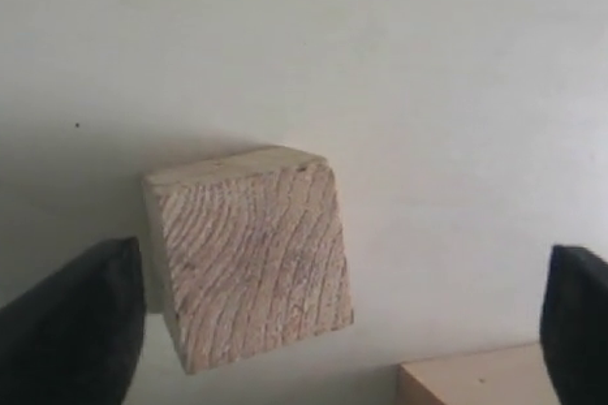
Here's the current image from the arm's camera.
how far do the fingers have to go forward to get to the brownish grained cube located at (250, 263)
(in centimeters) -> 4.7
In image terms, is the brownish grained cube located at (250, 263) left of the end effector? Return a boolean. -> True
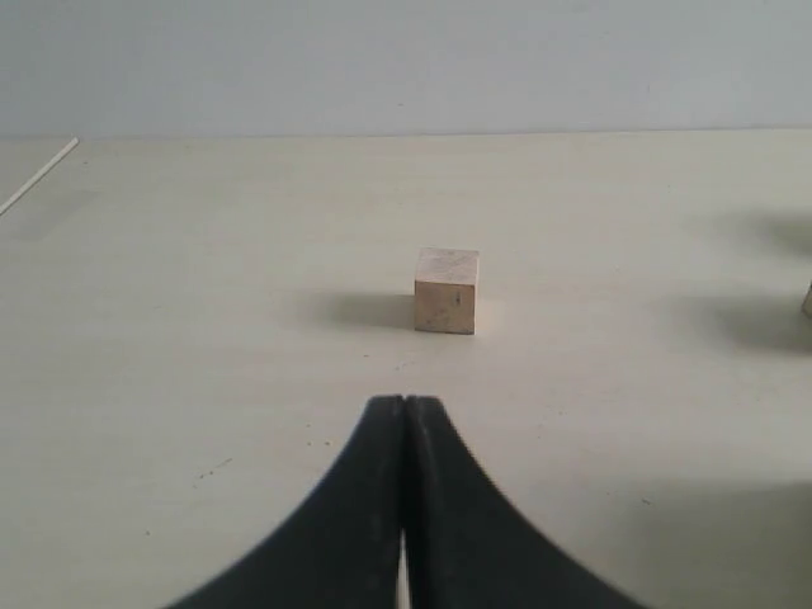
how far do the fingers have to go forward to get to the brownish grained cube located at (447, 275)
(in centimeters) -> 25.4
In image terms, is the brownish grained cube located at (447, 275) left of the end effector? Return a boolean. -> False
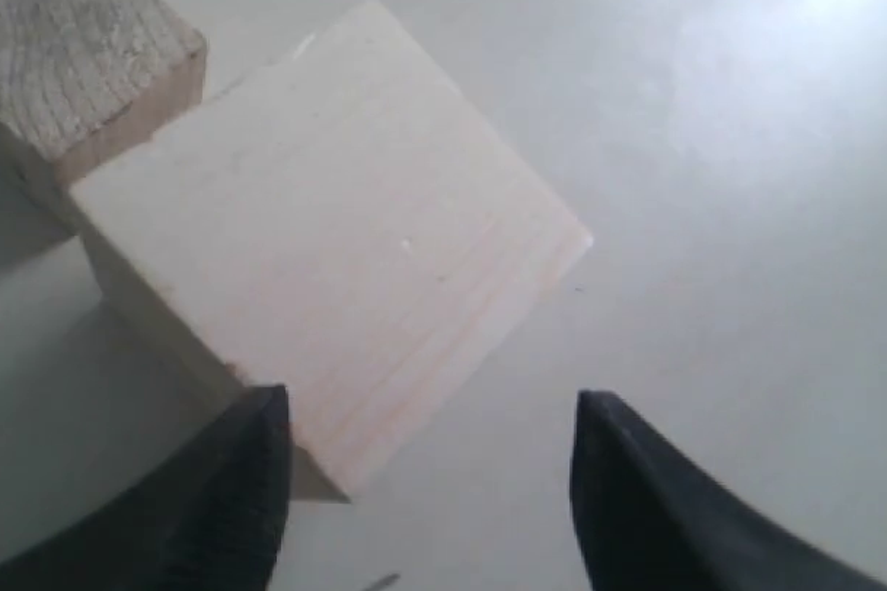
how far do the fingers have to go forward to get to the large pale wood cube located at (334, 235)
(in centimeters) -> 3.4
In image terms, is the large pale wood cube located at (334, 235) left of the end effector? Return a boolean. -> True
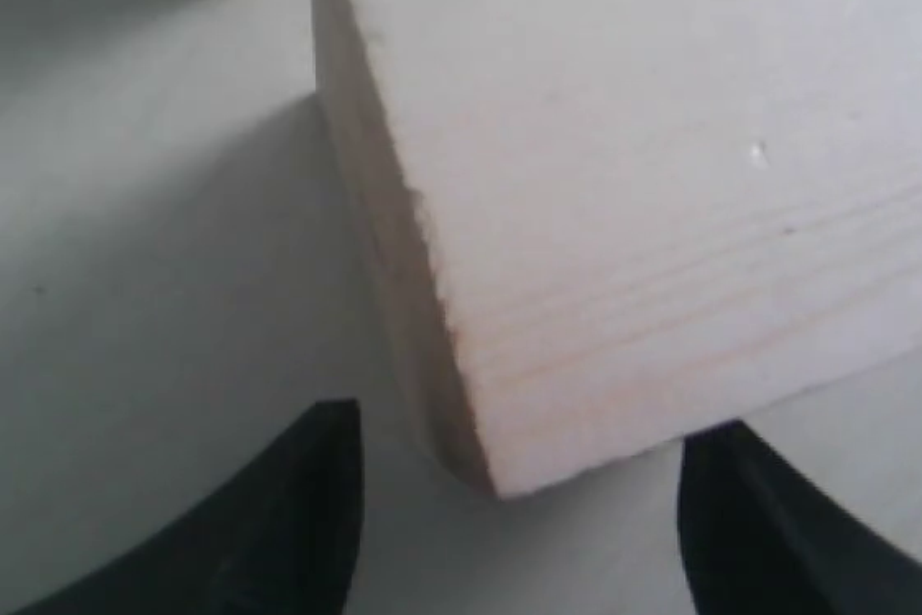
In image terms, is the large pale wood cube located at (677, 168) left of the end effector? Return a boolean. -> False
